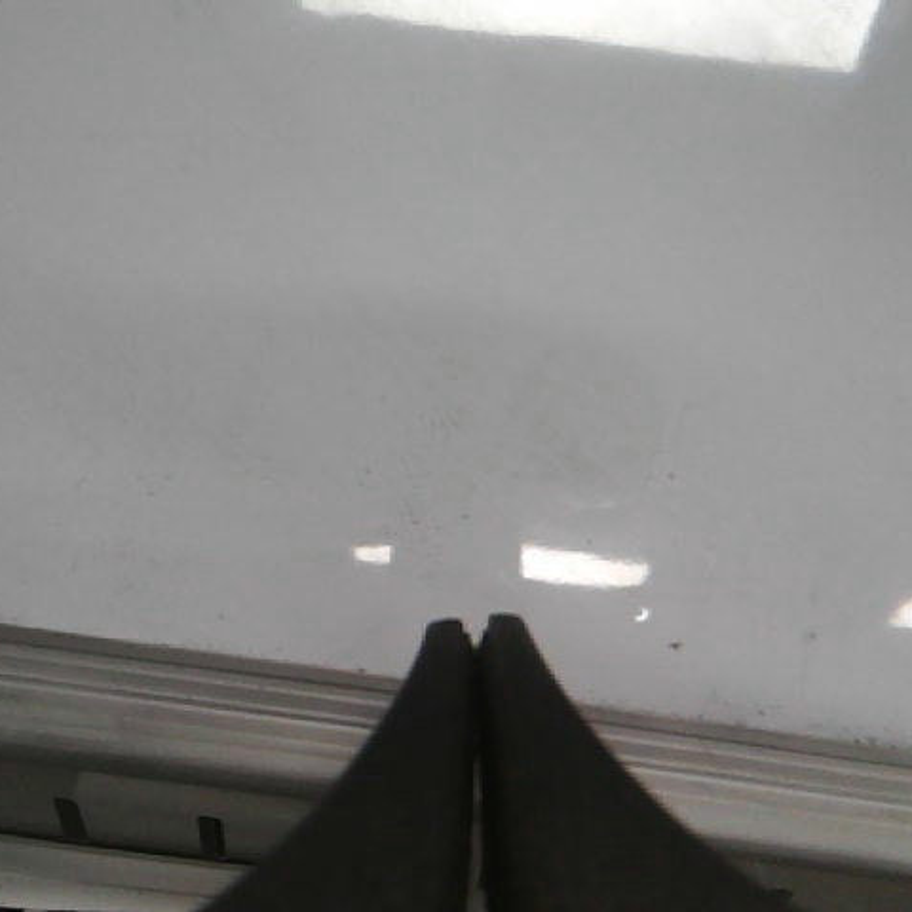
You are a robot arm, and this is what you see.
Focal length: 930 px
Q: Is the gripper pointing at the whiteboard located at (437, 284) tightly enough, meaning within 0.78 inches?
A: No.
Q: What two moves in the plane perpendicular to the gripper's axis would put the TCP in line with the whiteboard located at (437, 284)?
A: 0.3 inches to the left, 1.5 inches up.
